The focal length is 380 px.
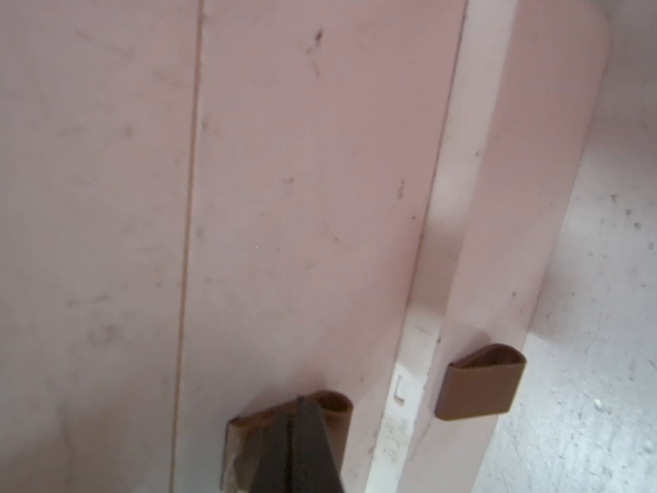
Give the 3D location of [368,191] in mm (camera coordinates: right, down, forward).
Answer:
(9, -13, 96)

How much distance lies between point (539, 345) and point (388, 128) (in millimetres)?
130

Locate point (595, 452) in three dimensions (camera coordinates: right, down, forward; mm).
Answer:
(103, 74, 166)

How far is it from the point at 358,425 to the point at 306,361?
4.0cm

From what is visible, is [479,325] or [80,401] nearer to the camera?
[80,401]

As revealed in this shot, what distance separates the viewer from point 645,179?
0.473ft

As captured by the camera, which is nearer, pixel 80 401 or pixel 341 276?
pixel 80 401

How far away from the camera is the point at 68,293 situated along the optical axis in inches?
2.24

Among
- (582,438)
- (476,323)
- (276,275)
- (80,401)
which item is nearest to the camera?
(80,401)

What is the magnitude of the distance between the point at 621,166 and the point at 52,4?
17.7 centimetres

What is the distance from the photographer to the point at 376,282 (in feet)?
0.362

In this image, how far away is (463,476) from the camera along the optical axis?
0.621ft

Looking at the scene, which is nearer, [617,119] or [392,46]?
[392,46]

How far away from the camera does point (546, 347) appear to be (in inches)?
6.86

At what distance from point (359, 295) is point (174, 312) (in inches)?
2.06

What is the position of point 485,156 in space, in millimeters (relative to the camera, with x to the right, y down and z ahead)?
(43, -24, 108)

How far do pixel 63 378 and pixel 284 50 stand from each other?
66 mm

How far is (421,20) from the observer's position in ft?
0.296

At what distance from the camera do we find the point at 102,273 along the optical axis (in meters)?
0.059

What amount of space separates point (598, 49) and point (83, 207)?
0.169 m

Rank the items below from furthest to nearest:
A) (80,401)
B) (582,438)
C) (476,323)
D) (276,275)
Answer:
1. (582,438)
2. (476,323)
3. (276,275)
4. (80,401)

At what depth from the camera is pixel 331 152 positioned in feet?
0.274

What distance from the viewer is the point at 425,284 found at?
0.121m
